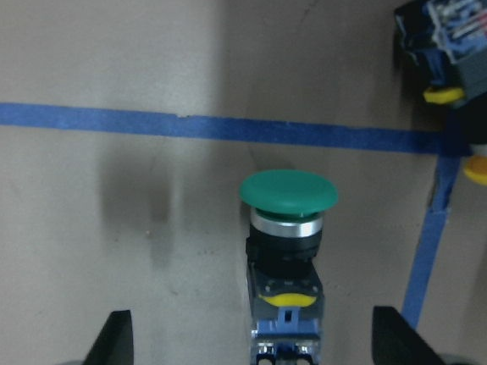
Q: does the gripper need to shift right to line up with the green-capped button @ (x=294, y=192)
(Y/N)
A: Y.
